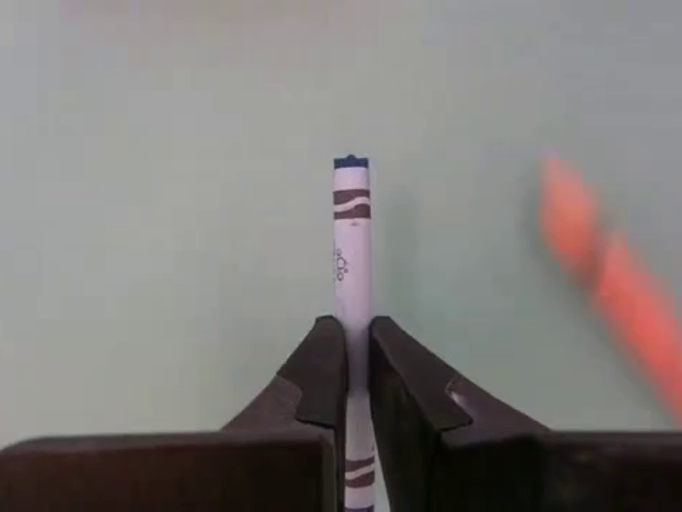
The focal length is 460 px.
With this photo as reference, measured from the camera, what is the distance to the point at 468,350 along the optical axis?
16.5 centimetres

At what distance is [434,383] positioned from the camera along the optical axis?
73mm

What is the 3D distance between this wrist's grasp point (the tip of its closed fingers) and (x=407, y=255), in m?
0.067

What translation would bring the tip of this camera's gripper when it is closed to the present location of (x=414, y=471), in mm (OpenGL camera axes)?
(7, -11, 42)

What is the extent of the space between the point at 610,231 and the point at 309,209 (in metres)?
0.107

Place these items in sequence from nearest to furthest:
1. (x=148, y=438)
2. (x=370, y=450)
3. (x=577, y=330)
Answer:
1. (x=148, y=438)
2. (x=370, y=450)
3. (x=577, y=330)

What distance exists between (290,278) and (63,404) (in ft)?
0.345

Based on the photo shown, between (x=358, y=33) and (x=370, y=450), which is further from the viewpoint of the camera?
(x=358, y=33)

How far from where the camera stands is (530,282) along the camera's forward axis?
16.6 centimetres

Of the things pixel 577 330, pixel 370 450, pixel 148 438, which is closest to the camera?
pixel 148 438

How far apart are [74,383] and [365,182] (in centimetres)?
14.8

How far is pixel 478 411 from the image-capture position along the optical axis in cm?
6.4

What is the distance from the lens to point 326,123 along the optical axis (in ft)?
0.582

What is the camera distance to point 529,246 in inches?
6.57

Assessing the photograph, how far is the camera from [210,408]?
171 mm

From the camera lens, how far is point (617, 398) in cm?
16.0

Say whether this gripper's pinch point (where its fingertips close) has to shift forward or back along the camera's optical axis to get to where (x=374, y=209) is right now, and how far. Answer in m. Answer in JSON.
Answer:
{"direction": "forward", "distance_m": 0.063}

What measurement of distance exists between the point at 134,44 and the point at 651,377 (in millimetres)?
232

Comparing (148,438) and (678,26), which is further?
(678,26)

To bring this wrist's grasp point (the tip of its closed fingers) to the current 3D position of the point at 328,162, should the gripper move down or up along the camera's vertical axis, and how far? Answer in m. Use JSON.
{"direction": "up", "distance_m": 0.056}

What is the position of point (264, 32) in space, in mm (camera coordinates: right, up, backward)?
(-31, 90, -183)

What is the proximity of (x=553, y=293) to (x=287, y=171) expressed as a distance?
10.6 centimetres

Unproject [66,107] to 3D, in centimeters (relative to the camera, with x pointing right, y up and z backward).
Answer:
(-11.7, 6.3, -18.8)

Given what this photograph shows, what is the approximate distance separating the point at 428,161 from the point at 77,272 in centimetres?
14.6

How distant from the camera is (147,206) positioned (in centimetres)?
18.0

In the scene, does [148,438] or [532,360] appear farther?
[532,360]

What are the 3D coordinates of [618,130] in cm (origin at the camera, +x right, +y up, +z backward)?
(9.8, 4.5, -16.8)
